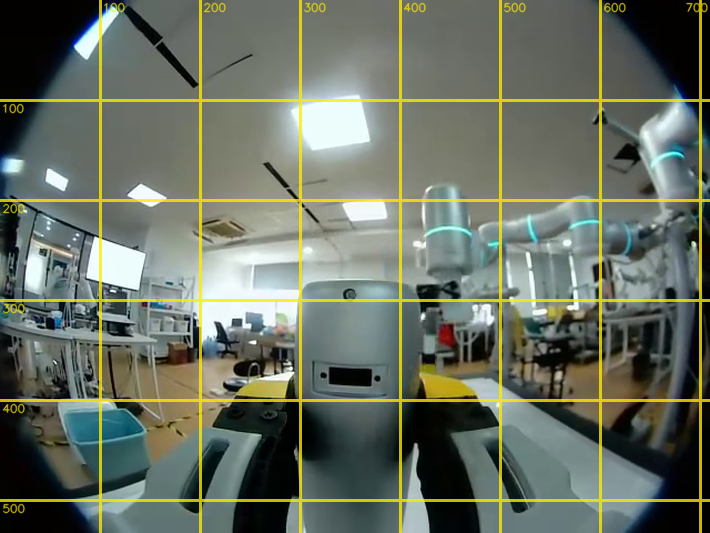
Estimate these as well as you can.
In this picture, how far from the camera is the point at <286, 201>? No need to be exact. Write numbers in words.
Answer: ten feet
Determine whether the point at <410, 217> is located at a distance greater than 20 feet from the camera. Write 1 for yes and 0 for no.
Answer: 0
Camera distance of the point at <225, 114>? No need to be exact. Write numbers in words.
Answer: five feet
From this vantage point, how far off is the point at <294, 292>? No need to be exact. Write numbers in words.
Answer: seventeen feet
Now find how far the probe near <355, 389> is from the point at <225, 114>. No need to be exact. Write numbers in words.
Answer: eight feet
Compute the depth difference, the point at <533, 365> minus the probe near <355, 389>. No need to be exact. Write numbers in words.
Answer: six feet
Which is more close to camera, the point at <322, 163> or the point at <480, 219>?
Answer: the point at <322, 163>
